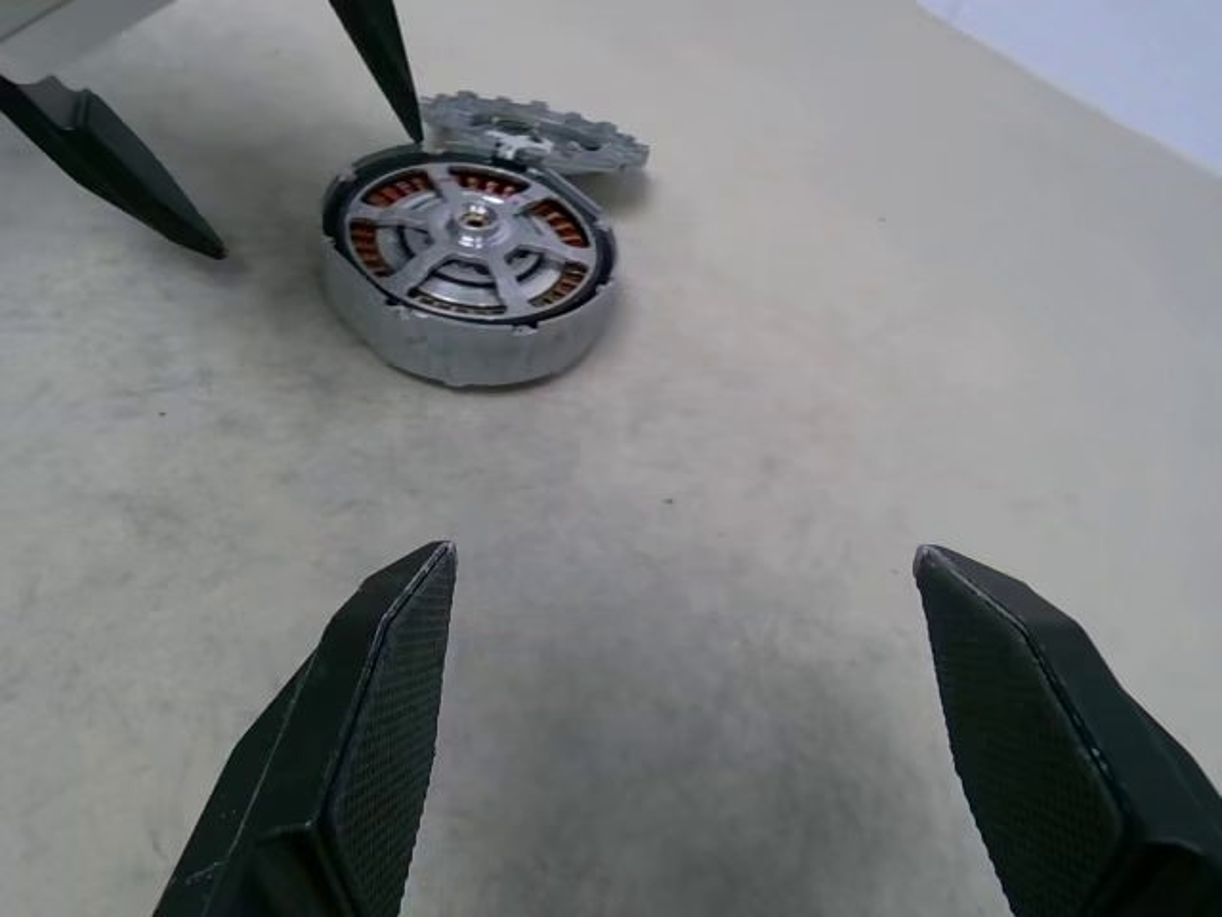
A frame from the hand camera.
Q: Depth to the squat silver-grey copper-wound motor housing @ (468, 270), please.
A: 8.7 in
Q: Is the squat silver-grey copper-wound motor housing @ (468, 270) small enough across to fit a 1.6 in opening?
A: No
